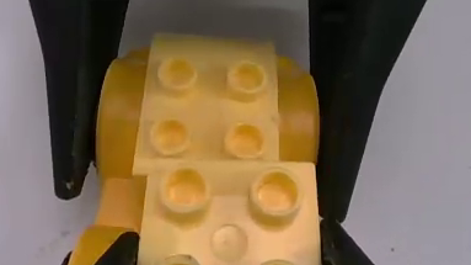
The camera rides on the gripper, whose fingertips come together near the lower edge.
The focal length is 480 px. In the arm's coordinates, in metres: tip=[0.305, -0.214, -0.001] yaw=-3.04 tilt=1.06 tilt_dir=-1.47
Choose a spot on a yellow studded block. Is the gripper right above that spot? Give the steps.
Yellow studded block: pixel (230, 237)
Where the gripper would land: (215, 255)
Offset right in the picture ≈ 0.002 m
Offset up in the picture ≈ 0.000 m
Picture right, in the arm's axes = (cos(yaw), sin(yaw)) = (cos(-3.04), sin(-3.04)) = (-0.995, -0.101)
Picture up, in the arm's axes = (-sin(yaw), cos(yaw)) = (0.101, -0.995)
Move = offset right × picture right + offset up × picture up = 0.002 × (-0.995, -0.101) + 0.000 × (0.101, -0.995) = (-0.002, 0.000) m
New position = tip + move = (0.305, -0.214) + (-0.002, 0.000) = (0.303, -0.214) m
Distance to move = √((-0.002)² + 0.000²) = 0.002 m
Lined up (within 0.02 m)? 0.002 < 0.02, so yes
